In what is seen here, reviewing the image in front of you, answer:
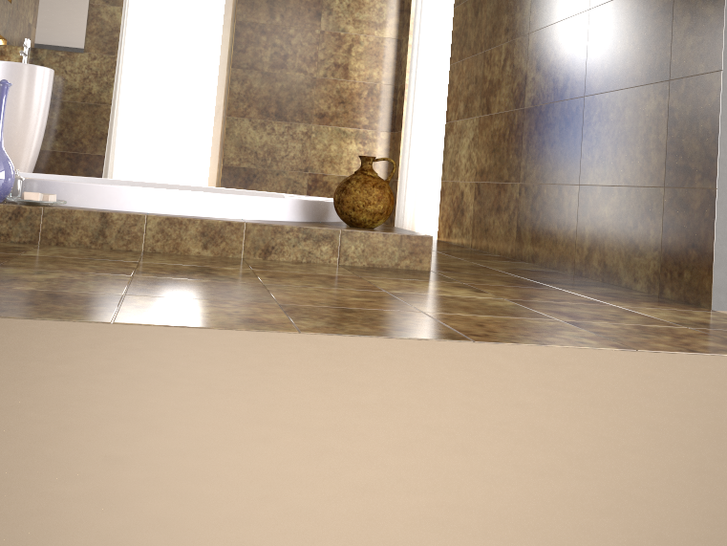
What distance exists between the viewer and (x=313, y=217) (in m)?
3.28

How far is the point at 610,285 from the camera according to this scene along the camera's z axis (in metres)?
3.05

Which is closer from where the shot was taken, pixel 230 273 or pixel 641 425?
pixel 641 425

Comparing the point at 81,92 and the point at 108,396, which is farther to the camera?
the point at 81,92

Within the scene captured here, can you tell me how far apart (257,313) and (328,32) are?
15.3 feet

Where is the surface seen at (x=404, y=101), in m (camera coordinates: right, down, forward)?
(0.30, -1.24, 5.96)

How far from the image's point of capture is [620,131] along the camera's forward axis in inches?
120

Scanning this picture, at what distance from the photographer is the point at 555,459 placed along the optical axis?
3.09 feet

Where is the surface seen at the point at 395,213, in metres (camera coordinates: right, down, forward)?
(0.23, -0.43, 6.05)

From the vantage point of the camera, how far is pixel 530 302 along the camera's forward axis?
2.31m

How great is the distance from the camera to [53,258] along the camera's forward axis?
233 cm

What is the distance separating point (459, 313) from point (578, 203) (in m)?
1.55

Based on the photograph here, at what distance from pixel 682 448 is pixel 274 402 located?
1.58ft

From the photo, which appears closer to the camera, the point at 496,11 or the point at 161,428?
the point at 161,428

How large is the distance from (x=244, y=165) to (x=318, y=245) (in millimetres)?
3217

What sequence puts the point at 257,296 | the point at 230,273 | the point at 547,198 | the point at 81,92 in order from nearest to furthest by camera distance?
the point at 257,296
the point at 230,273
the point at 547,198
the point at 81,92

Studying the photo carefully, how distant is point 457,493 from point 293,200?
2.43 m

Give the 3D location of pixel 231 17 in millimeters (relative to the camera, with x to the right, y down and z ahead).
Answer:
(-984, -1889, 5921)

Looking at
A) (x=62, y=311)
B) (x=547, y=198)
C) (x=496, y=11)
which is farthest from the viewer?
(x=496, y=11)

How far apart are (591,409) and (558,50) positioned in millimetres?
2674

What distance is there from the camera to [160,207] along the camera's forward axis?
2880 mm

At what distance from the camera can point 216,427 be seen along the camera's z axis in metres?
0.93

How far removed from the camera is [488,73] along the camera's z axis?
4.33 meters
